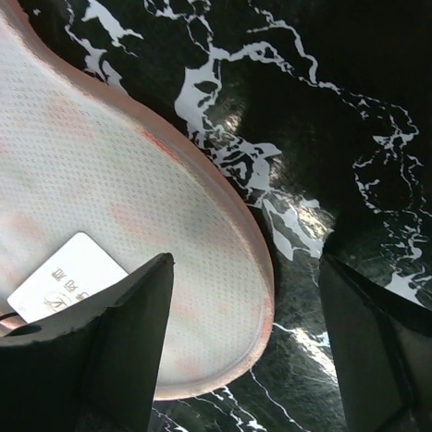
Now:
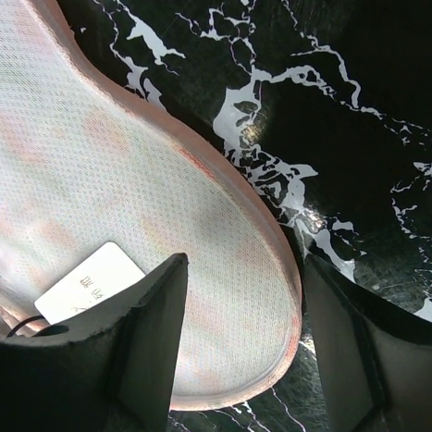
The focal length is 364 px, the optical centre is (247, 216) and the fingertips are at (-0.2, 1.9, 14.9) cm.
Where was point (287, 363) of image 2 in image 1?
[262, 344]
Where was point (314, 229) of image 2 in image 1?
[281, 209]
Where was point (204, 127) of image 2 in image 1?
[167, 109]
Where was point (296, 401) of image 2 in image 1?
[276, 383]
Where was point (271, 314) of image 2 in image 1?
[244, 296]
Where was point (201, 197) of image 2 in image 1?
[167, 181]
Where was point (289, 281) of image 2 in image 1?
[258, 262]
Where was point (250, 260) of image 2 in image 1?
[220, 243]
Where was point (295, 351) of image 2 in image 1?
[269, 332]
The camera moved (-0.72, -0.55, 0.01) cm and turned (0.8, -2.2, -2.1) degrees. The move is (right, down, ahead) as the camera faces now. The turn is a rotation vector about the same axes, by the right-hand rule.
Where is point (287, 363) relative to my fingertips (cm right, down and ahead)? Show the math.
Same point in image 1: (262, 344)
Lens distortion: small
Without the rotation = (262, 344) rotated by (-0.8, 2.2, 2.1) degrees = (271, 351)
Parallax in x = 271 − 287 = -16 px
Pixels from centre = 271 − 247 = 24 px
Depth = (focal length × move right − pixels from centre × move ahead) / parallax = (364 × (-0.72) − 24 × 0.01) / (-16) = (-262.08 − 0.24) / (-16) = -262.32 / (-16) = 16.4 cm
Right of the camera = (x − centre x) × depth / focal length = (287 − 247) × 16.4 / 364 = 1.8 cm
Down from the camera = (y − centre y) × depth / focal length = (363 − 216) × 16.4 / 364 = 6.6 cm
Offset = (right, down, depth) − fingertips = (1.8, 6.6, 16.4) − (-0.2, 1.9, 14.9) = (2.0, 4.7, 1.5) cm
Between the fingers? no
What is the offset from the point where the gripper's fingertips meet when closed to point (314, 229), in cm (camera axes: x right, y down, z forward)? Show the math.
Same point in image 1: (281, 209)
Lens distortion: small
Without the rotation = (281, 209) rotated by (-0.8, 2.2, 2.1) degrees = (295, 216)
Parallax in x = 295 − 314 = -19 px
Pixels from centre = 295 − 247 = 48 px
Depth = (focal length × move right − pixels from centre × move ahead) / parallax = (364 × (-0.72) − 48 × 0.01) / (-19) = (-262.08 − 0.48) / (-19) = -262.56 / (-19) = 13.8 cm
Right of the camera = (x − centre x) × depth / focal length = (314 − 247) × 13.8 / 364 = 2.5 cm
Down from the camera = (y − centre y) × depth / focal length = (229 − 216) × 13.8 / 364 = 0.5 cm
Offset = (right, down, depth) − fingertips = (2.5, 0.5, 13.8) − (-0.2, 1.9, 14.9) = (2.7, -1.4, -1.1) cm
Between the fingers? maybe
